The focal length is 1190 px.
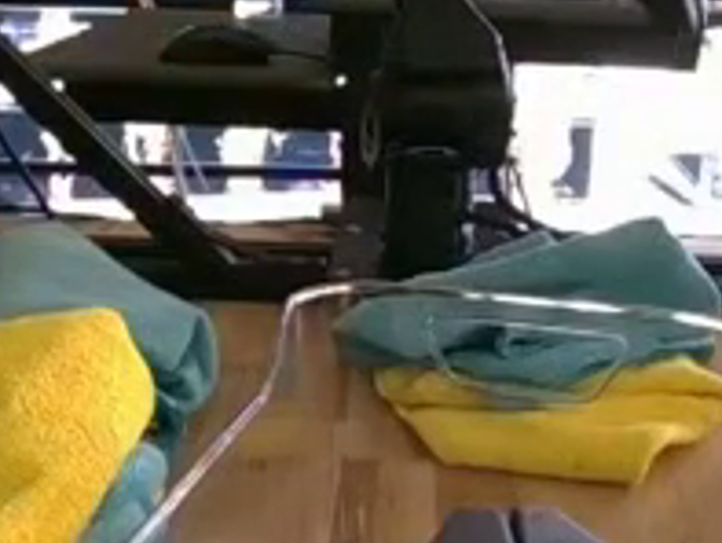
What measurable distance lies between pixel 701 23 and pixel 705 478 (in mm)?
212

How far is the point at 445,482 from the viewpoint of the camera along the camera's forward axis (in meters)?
0.530

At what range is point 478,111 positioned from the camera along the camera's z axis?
0.698 m

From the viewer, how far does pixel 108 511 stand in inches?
15.04

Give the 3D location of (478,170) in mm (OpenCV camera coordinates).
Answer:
(73, -61, 740)

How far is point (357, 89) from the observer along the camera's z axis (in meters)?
1.259

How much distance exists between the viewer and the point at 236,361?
0.664m

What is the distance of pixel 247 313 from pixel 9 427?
0.359 m

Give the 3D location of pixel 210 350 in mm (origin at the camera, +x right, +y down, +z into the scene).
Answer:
(-75, 41, 603)

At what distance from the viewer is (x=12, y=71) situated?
74.7 cm

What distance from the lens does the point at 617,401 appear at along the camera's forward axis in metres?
0.575

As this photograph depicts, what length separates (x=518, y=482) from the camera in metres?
0.530

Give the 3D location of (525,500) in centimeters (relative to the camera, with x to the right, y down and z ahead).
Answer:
(7.2, 10.1, 51.2)

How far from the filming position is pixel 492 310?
0.612m
